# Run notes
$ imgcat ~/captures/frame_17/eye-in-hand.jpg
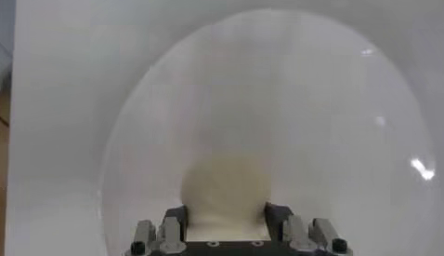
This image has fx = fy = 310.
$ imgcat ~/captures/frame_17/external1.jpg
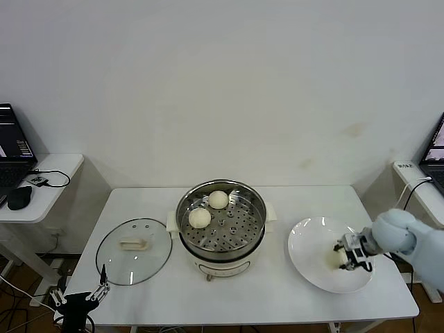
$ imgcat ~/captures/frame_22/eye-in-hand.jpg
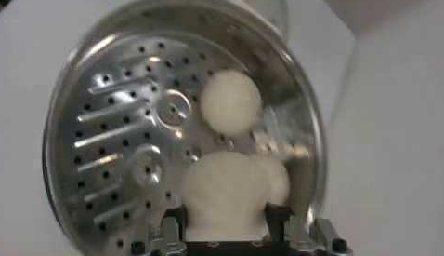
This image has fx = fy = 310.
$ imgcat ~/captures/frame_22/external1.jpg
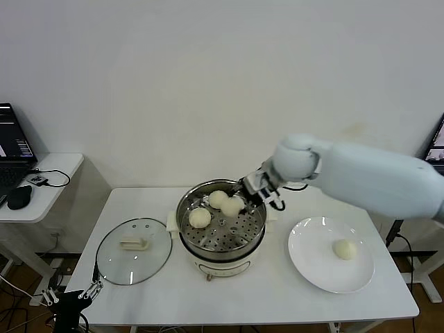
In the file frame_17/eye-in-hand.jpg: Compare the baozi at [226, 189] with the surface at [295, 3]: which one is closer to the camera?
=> baozi at [226, 189]
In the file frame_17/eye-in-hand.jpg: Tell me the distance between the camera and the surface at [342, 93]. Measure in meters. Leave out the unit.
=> 0.296
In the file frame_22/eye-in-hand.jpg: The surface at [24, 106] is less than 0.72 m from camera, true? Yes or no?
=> Yes.
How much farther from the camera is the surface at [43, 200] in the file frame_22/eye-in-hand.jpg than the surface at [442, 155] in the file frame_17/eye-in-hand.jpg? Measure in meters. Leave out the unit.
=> 0.054
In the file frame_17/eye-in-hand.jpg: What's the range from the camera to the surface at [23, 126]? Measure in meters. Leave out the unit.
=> 0.233
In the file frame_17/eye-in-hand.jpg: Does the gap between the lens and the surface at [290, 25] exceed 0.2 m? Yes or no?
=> Yes.
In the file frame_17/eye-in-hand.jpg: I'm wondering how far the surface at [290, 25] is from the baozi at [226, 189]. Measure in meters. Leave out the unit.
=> 0.150
